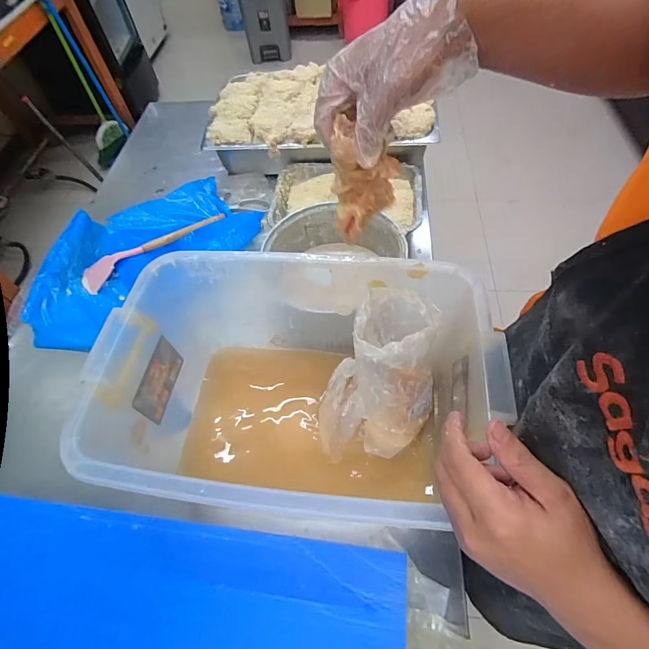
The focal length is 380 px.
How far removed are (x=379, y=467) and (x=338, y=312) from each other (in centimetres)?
22.4

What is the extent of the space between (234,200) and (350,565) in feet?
2.430

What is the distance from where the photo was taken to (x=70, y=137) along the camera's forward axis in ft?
7.134

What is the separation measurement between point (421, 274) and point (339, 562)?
33.2cm

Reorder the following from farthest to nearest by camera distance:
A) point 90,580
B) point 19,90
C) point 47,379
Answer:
point 19,90
point 47,379
point 90,580

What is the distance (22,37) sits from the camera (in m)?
1.520

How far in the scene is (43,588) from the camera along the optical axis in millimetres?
433

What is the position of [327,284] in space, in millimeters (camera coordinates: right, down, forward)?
(4, -52, 490)

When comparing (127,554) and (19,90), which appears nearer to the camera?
(127,554)

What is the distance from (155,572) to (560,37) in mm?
663

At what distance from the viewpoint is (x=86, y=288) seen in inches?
29.16

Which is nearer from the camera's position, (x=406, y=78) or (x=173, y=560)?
(x=406, y=78)

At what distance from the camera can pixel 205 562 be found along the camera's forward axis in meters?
0.426

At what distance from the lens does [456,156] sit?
83.2 cm

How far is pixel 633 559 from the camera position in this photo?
217 millimetres

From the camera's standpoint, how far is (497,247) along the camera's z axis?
102.1 cm

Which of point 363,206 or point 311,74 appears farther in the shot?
point 311,74

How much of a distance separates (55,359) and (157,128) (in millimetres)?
669

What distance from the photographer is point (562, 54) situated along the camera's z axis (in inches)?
13.18

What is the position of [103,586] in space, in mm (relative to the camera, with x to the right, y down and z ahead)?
(-248, 294, 425)

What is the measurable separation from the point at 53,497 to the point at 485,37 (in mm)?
687

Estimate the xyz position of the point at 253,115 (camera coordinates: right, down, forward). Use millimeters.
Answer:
(-156, -457, 828)

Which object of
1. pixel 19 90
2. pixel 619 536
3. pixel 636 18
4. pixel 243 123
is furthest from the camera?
pixel 19 90
